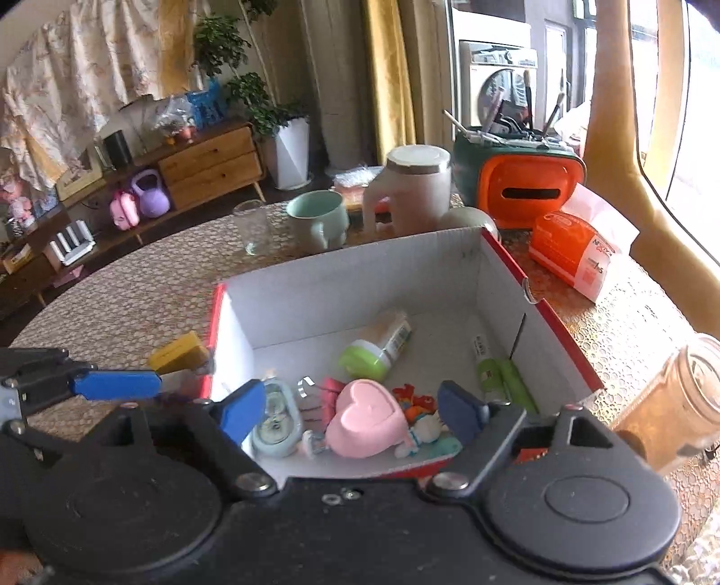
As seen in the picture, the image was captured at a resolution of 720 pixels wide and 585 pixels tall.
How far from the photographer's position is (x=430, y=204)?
1.363 feet

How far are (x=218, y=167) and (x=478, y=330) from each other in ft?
5.125

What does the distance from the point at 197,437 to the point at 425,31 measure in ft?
5.560

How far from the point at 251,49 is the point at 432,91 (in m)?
0.935

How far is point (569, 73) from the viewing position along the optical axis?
160.1 cm

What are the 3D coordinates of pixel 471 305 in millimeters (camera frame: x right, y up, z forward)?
(135, 1, 371)

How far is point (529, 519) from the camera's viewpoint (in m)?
0.042

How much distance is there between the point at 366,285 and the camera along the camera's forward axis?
1.114 feet

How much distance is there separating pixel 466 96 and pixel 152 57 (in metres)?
1.623

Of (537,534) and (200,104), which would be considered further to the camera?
(200,104)

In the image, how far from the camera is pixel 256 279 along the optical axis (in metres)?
0.310

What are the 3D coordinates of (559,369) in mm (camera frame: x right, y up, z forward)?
(155, -47, 218)

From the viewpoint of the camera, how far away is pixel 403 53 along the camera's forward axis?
3.978ft

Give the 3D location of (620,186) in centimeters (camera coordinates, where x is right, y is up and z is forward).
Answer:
(65.2, 29.3, 59.0)

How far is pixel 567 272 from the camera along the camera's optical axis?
1.201ft

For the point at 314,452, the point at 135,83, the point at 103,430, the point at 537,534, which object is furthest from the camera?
the point at 135,83

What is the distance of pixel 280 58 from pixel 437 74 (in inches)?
31.73

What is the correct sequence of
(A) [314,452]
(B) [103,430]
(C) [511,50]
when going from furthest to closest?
(C) [511,50], (A) [314,452], (B) [103,430]

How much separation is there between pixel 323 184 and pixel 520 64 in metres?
1.399

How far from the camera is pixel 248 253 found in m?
0.527

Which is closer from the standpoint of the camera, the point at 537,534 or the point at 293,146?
the point at 537,534

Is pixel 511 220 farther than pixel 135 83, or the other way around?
pixel 135 83

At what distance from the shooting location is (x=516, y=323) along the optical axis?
0.916 feet
